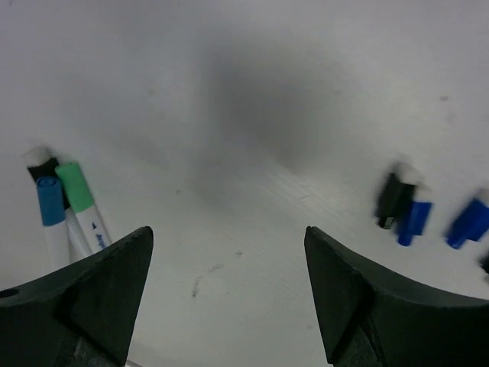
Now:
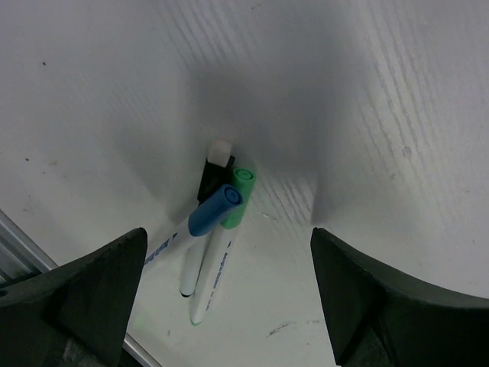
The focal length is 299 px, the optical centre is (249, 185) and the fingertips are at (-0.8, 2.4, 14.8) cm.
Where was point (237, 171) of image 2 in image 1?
[58, 166]
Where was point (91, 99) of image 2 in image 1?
out of view
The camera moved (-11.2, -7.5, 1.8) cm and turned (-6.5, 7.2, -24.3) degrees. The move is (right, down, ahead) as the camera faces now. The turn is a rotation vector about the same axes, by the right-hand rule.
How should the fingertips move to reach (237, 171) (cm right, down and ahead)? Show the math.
In image 1: (58, 166)
Lens distortion: small
Without the rotation = (58, 166) rotated by (6.5, -7.2, 24.3) degrees = (31, 33)
Disparity in x = 31 − 237 = -206 px
Pixels from centre = 31 − 249 = -218 px
Depth = (focal length × move right − pixels from centre × move ahead) ÷ disparity = (299 × (-11.2) − (-218) × 1.8) ÷ (-206) = (-3348.8 − (-392.4)) ÷ (-206) = -2956.4 ÷ (-206) = 14.4 cm
Right of the camera = (x − centre x) × depth ÷ focal length = (237 − 249) × 14.4 ÷ 299 = -0.6 cm
Down from the camera = (y − centre y) × depth ÷ focal length = (171 − 185) × 14.4 ÷ 299 = -0.7 cm
Offset = (right, down, depth) − fingertips = (-0.6, -0.7, 14.4) − (-0.8, 2.4, 14.8) = (0.2, -3.1, -0.4) cm
Would the fingertips close on that exact spot? no
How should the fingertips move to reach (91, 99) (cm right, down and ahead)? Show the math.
In image 1: out of view, so can't triangulate
Depth ≈ 14.1 cm
Right of the camera = (x − centre x) × depth ÷ focal length = (91 − 249) × 14.1 ÷ 299 = -7.5 cm
Down from the camera = (y − centre y) × depth ÷ focal length = (99 − 185) × 14.1 ÷ 299 = -4.1 cm
Offset = (right, down, depth) − fingertips = (-7.5, -4.1, 14.1) − (-0.8, 2.4, 14.8) = (-6.7, -6.5, -0.7) cm
Would the fingertips close on that exact spot? no
